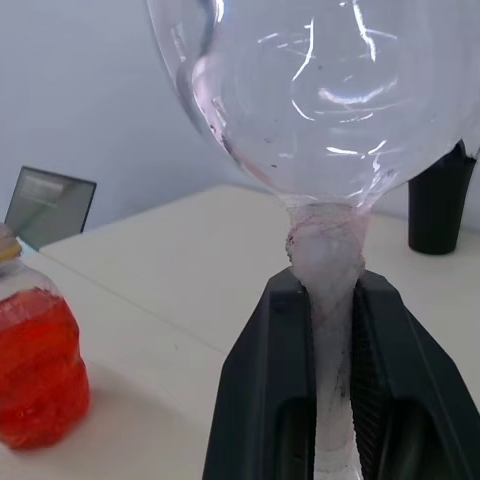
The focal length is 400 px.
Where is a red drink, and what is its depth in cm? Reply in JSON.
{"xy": [18, 372], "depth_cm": 25.4}
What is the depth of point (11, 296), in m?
0.251
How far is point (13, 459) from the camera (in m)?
0.270
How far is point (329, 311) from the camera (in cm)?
8.0
